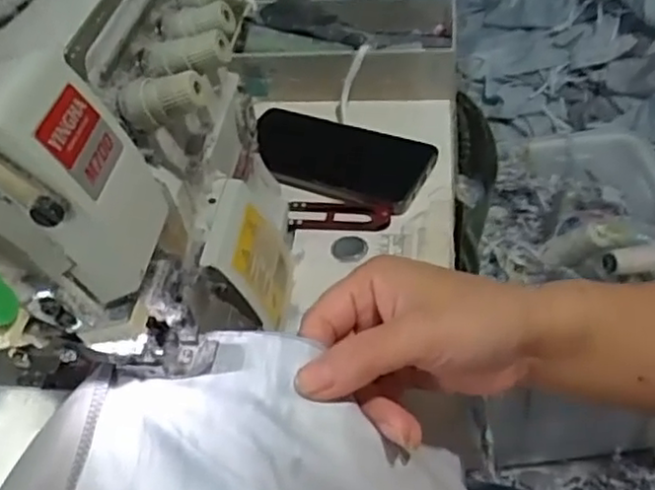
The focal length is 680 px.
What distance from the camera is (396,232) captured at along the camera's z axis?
513mm

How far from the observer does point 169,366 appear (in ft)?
1.002

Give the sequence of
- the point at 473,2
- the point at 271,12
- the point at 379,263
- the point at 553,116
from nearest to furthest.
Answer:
the point at 379,263 → the point at 271,12 → the point at 553,116 → the point at 473,2

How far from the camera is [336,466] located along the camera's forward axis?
0.291m

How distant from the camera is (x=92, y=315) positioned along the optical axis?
26.8 cm

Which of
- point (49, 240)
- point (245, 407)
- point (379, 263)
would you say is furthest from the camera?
point (379, 263)

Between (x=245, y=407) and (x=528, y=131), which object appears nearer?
(x=245, y=407)

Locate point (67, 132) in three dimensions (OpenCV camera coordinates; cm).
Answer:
(-9.0, -3.9, 23.5)

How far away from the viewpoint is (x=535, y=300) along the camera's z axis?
32.6cm

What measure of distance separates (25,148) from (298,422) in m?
0.152

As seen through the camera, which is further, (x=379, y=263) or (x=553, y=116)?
(x=553, y=116)

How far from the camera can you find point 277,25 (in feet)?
2.220

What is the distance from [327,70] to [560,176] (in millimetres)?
819

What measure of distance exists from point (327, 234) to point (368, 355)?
0.749ft

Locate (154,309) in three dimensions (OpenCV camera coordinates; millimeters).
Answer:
(-77, 28, 305)

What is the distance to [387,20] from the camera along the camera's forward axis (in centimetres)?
69.6

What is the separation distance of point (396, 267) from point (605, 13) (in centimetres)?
194.9

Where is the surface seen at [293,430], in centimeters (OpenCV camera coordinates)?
(-1.4, 7.6, 28.6)

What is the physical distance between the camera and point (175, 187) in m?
0.325

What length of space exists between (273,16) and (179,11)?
346mm

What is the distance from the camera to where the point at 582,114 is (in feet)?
6.280

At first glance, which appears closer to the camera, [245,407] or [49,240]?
[49,240]

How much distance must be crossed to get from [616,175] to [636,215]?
124 millimetres
